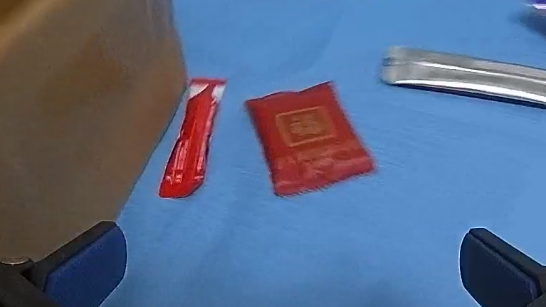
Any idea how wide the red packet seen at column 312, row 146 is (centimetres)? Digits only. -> 5.2
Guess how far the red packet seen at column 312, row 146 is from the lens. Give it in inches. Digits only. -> 11.8
